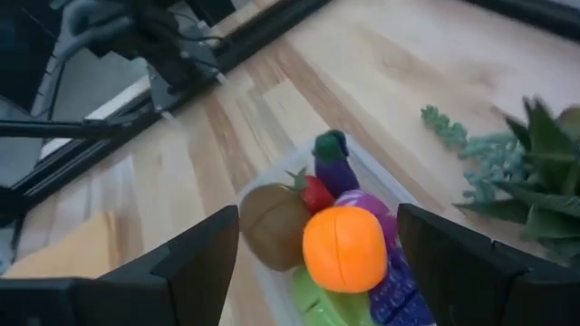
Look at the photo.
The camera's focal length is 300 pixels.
How far laterally do the gripper fingers have to travel to be aligned with the toy orange @ (x=343, y=240)? Measure in mm. Format: JSON Use signs: + is right.
=> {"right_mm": 19}
Is the red strawberry less than 280 mm from the gripper's fingertips? Format: JSON
=> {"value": true}
Before grasping, in my camera's picture, do I need to go up or down to point straight at the toy orange @ (x=343, y=240)? Format: JSON
=> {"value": "down"}
